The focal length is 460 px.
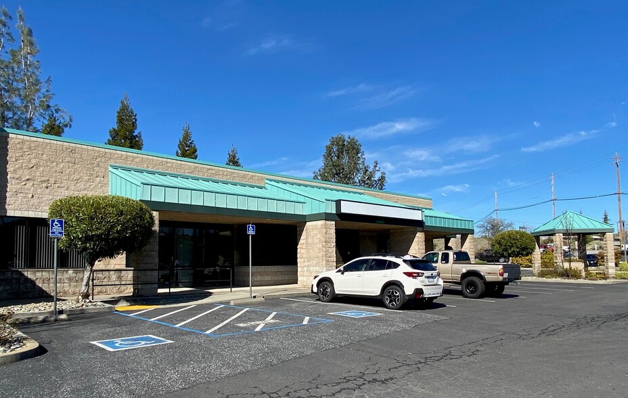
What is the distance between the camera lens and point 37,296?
16984mm

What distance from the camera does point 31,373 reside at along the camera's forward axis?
22.7 ft

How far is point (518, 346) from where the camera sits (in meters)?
8.91

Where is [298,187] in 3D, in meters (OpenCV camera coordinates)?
(-0.91, -0.64, 26.67)

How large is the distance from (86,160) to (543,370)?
18163 mm

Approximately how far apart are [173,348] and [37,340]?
322 centimetres

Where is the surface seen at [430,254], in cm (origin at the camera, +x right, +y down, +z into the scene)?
(511, 245, 2034)

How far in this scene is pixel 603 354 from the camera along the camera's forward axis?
8.16 metres

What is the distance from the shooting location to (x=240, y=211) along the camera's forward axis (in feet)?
68.0

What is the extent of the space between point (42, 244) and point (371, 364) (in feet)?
49.2

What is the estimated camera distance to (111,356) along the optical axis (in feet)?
26.0

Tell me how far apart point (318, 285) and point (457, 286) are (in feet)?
34.5

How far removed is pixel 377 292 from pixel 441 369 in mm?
7577

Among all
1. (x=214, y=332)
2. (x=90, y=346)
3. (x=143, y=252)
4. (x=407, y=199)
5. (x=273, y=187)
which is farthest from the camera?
(x=407, y=199)

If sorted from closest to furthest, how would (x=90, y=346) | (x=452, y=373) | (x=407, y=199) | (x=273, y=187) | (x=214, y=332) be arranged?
(x=452, y=373) < (x=90, y=346) < (x=214, y=332) < (x=273, y=187) < (x=407, y=199)

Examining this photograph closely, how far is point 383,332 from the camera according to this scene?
34.4ft

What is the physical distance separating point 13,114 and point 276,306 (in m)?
36.3

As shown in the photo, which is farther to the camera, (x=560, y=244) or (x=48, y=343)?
(x=560, y=244)

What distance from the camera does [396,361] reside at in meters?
7.72

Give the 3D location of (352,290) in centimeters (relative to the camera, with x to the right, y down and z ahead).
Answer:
(129, 303, 1544)

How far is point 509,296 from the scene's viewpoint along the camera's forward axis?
19312mm

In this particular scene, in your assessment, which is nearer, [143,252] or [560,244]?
[143,252]

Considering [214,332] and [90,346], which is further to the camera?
[214,332]
